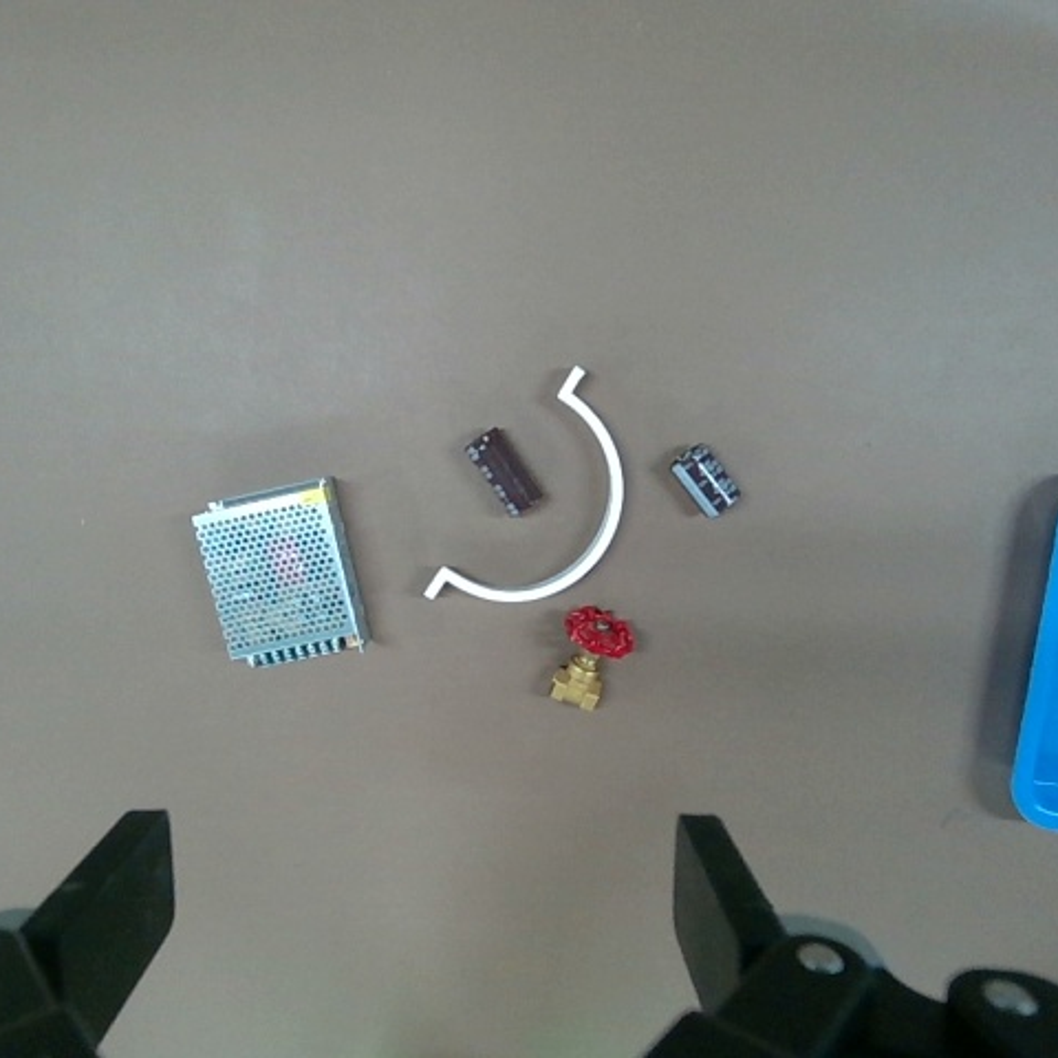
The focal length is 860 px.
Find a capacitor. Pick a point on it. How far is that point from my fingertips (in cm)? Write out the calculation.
Where the fingertips would meet: pixel (422, 861), depth ~ 16.4 cm
Capacitor: pixel (505, 472), depth ~ 61.1 cm
Ahead = object depth - fingertip depth = 61.1 - 16.4 = 44.7 cm
Right of the fingertips ~ 3.1 cm
Down from the fingertips ~ -10.9 cm
Distance = sqrt(ahead**2 + right**2 + down**2) = sqrt(44.7**2 + 3.1**2 + (-10.9)**2) = 46.1 cm
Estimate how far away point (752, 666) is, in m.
0.647
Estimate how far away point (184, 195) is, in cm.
61.9
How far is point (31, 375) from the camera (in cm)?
64.4
